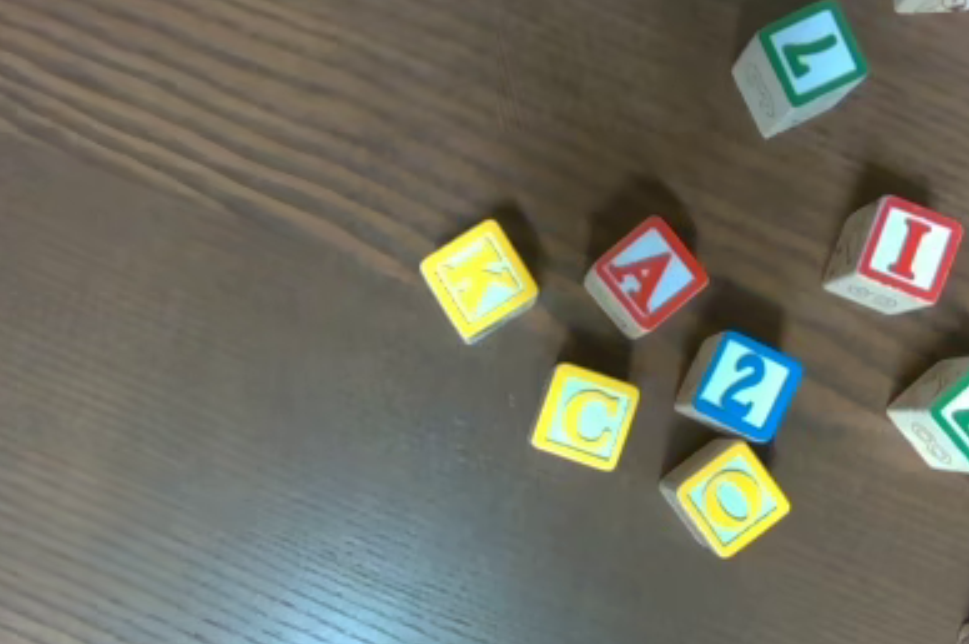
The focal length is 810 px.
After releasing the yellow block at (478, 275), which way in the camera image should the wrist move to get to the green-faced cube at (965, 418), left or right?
Right.

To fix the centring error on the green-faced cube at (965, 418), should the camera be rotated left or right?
Right.

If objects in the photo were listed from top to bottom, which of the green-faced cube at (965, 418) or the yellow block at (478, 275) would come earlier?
The yellow block.

